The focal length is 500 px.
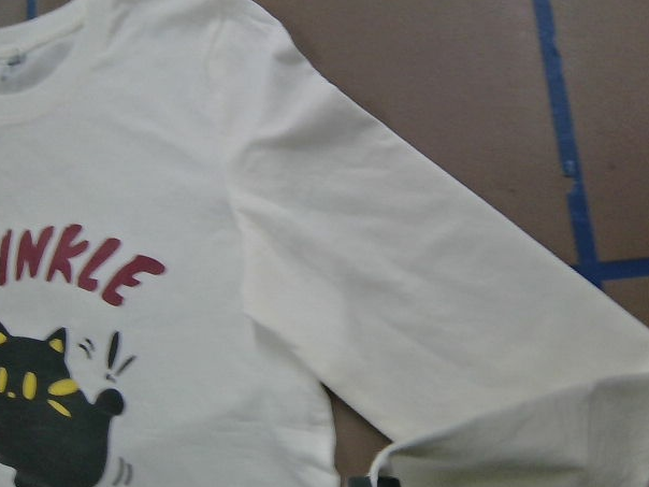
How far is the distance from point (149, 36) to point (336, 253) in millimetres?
230

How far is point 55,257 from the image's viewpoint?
15.49 inches

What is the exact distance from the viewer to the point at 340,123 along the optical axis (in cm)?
33.1

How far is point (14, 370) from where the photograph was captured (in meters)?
0.393

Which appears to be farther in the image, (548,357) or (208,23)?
(208,23)

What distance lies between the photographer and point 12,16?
43.7cm

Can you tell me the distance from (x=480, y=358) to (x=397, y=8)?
230 millimetres

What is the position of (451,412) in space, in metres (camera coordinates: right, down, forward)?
(0.075, 0.099, 0.291)

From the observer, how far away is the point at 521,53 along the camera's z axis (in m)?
0.298

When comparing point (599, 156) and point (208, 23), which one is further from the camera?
point (208, 23)

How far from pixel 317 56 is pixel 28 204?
0.265 m

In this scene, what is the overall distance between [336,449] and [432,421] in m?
0.063

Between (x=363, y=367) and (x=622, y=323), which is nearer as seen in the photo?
(x=622, y=323)

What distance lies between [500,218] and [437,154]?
5.5 centimetres

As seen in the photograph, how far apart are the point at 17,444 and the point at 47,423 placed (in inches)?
1.36

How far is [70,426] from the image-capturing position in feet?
1.220

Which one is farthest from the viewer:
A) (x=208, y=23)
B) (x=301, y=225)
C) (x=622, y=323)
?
(x=208, y=23)

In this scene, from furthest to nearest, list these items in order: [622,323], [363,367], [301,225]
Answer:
[301,225] > [363,367] > [622,323]

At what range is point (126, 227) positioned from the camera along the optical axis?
377 mm

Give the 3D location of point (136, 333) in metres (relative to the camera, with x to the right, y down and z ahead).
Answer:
(-0.133, 0.064, 0.355)

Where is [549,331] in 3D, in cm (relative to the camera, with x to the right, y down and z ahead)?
(12.7, 5.0, 27.9)

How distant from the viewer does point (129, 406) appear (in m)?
0.356

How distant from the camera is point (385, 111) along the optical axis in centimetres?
32.2
